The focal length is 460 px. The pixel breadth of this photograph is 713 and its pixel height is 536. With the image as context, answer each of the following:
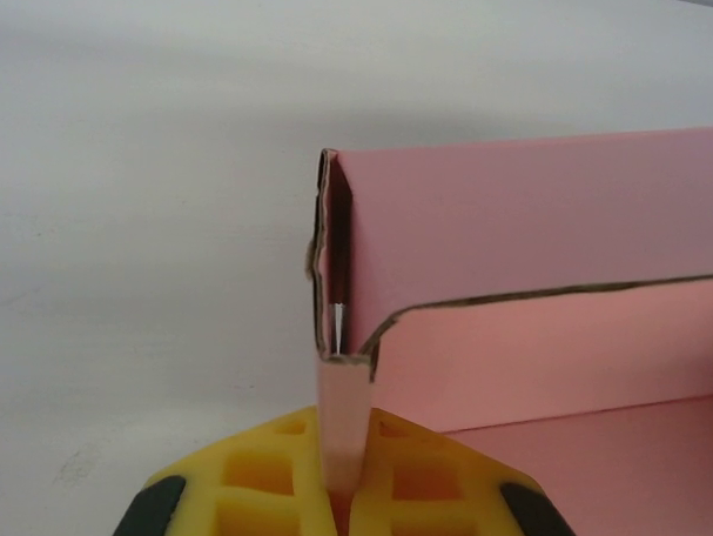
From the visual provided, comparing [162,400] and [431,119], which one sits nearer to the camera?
[162,400]

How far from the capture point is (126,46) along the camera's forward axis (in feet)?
0.874

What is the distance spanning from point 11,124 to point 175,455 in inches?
7.37

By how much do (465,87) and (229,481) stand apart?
0.315 m

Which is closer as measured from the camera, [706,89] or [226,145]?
[226,145]

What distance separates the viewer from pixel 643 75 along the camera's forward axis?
0.380m

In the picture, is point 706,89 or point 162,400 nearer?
point 162,400

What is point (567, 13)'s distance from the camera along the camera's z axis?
39.0 centimetres

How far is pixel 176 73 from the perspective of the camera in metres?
0.267

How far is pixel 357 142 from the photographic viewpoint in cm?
28.0

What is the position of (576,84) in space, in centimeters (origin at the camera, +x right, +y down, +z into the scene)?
(16.9, -14.2, 35.4)

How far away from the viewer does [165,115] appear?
0.254 m

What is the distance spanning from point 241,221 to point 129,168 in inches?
2.53

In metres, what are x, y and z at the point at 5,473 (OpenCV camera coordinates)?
(-0.134, 0.078, 0.172)

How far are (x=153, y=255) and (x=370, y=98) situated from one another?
168 mm

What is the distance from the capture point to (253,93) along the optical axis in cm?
27.5

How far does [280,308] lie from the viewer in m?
0.226
